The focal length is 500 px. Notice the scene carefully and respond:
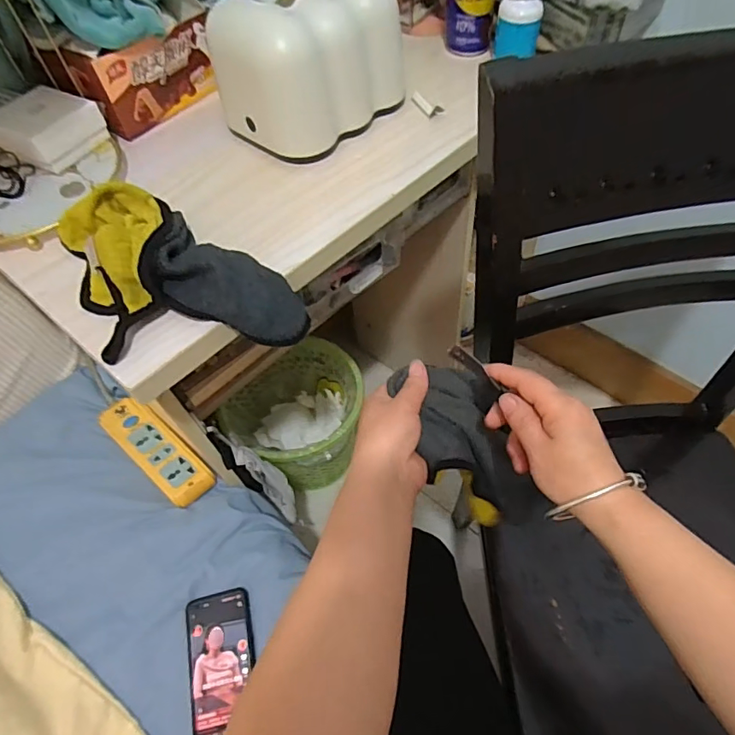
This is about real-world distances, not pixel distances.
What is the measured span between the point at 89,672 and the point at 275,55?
0.663m

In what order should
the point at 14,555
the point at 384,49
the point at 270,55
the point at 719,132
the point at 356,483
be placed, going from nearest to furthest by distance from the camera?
the point at 356,483, the point at 719,132, the point at 270,55, the point at 384,49, the point at 14,555

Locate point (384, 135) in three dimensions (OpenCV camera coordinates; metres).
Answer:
(0.023, -0.254, 0.591)

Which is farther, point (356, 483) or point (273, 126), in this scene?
point (273, 126)

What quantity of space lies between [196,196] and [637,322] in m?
0.923

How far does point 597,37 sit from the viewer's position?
2.080ft

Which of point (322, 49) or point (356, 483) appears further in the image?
point (322, 49)

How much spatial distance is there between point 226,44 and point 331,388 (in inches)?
27.58

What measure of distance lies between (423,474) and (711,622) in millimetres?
211

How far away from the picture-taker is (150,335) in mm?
437

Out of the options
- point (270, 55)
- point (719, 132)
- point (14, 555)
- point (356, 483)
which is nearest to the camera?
point (356, 483)

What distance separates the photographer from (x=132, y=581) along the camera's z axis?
593 millimetres

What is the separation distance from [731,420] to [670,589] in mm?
949

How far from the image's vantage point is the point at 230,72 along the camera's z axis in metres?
0.529

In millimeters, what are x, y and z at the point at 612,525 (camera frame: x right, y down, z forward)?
(158, 103, 298)

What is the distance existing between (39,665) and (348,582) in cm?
46.4

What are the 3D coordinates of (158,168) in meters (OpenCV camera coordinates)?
(-0.221, -0.207, 0.584)

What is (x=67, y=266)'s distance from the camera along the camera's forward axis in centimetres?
49.4

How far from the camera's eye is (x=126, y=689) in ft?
1.728

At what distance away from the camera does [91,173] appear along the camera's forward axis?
57.3 cm

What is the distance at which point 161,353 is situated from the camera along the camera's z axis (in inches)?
16.91

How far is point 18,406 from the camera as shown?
69.1 centimetres

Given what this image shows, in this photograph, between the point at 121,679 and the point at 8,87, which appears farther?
the point at 8,87
